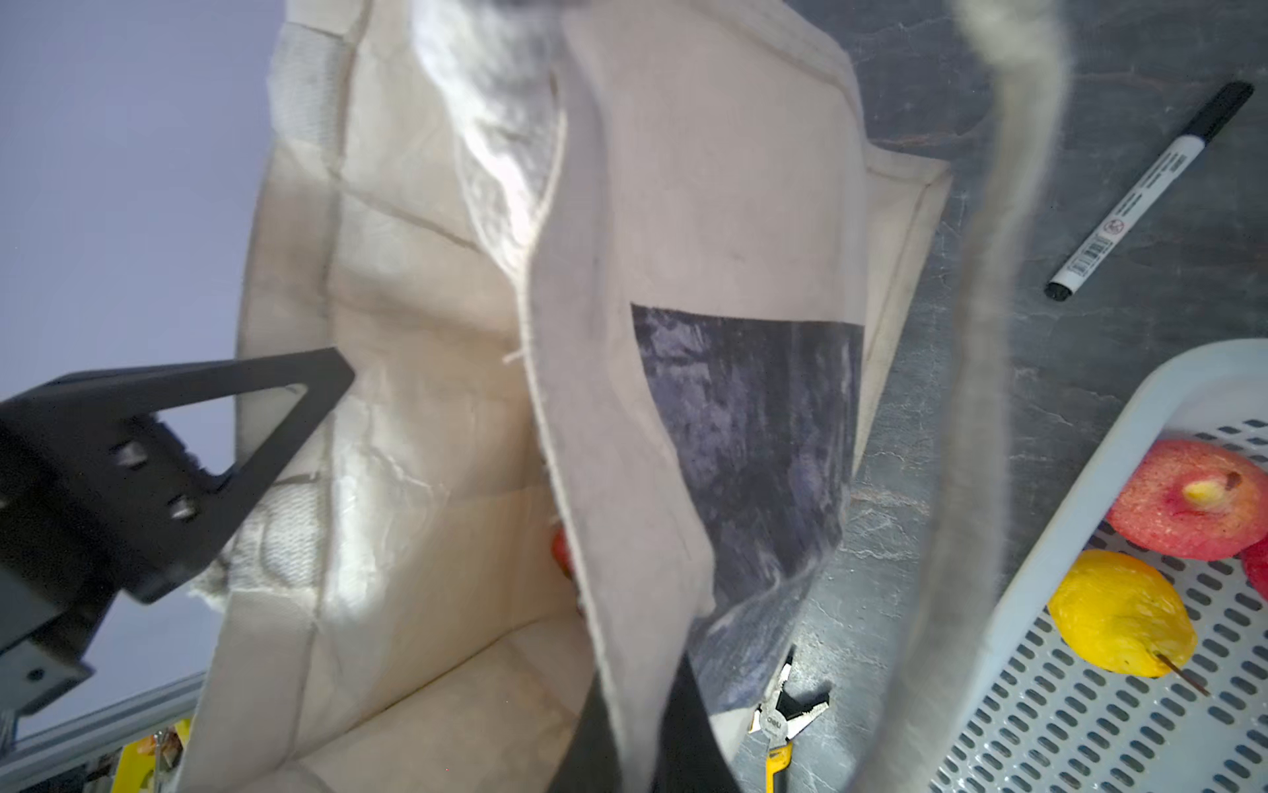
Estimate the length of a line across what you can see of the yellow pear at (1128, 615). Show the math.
True size ≈ 5.5 cm
Opposite edges: (1097, 666), (1157, 570)
Size in pixels = sqrt((1157 - 1097)^2 + (666 - 570)^2) = 113 px
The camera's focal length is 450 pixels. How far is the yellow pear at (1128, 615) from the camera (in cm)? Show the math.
Depth = focal length * true size / size in pixels = 450 * 5.5 / 113 = 21.9 cm
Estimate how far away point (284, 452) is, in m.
0.169
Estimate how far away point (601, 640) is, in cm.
7.1
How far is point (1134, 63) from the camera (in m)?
0.280
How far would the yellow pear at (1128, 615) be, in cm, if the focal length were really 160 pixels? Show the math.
Depth = focal length * true size / size in pixels = 160 * 5.5 / 113 = 7.8 cm
